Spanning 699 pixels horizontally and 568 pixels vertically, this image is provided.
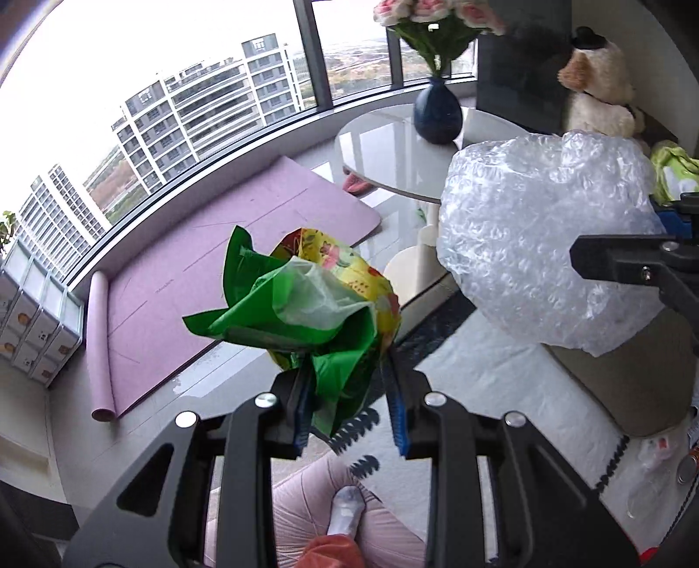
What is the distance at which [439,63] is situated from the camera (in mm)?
334

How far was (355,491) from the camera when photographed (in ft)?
1.69

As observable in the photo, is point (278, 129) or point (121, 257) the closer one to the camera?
point (121, 257)

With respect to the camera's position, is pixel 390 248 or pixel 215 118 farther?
pixel 215 118

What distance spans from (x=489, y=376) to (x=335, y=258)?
28.4 cm

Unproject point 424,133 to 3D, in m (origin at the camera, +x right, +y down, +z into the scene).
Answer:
(0.142, -0.290, 0.447)

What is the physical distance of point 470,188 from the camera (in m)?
0.12

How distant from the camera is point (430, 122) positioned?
41.5cm

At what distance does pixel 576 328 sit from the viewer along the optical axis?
8.8 cm

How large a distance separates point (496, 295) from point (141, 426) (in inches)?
47.42

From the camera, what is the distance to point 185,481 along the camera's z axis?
1.59 inches

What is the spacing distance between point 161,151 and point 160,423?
1582 millimetres

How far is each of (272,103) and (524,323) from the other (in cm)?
203.9

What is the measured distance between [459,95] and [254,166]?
91.40 inches

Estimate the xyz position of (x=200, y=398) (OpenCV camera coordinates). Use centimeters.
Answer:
(-52.3, 39.7, 76.4)

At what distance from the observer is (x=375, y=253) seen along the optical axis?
1029 mm

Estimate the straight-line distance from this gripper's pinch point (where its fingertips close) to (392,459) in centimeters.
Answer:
22.3

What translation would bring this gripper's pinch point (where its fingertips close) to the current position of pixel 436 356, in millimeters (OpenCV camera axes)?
(110, 59, 194)

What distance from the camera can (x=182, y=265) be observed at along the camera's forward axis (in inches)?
45.32

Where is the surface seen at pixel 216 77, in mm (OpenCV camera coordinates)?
(-868, -1329, 1176)

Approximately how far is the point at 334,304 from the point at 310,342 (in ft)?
0.05

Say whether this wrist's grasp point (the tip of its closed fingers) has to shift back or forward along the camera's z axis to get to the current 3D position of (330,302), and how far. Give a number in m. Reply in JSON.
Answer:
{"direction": "back", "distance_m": 0.038}

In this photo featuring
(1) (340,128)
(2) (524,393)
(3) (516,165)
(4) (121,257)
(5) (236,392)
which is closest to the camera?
(3) (516,165)

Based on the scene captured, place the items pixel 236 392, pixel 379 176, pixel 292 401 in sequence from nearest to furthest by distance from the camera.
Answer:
1. pixel 292 401
2. pixel 379 176
3. pixel 236 392

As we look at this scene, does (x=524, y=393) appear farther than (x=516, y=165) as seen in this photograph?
Yes

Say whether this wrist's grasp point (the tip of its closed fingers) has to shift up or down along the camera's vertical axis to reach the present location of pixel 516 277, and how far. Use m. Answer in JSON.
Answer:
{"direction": "up", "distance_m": 0.038}

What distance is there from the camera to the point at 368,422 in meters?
0.30
